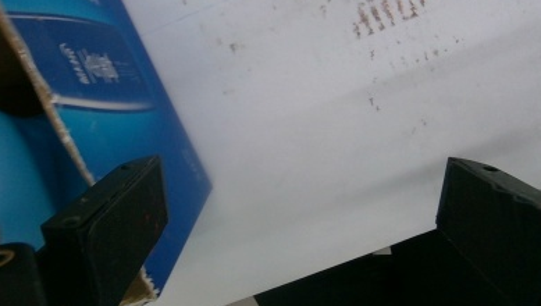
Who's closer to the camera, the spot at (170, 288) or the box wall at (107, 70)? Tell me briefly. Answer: The box wall at (107, 70), by the look of it.
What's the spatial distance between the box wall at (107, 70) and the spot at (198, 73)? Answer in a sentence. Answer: I get 0.101 m.
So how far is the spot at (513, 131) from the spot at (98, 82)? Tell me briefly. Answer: About 0.422 m.
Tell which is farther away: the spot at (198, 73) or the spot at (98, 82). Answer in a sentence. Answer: It would be the spot at (198, 73).
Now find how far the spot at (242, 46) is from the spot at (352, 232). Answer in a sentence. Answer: I'd say 0.249 m.
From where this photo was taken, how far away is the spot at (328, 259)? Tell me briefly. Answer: 0.375 m, roughly.
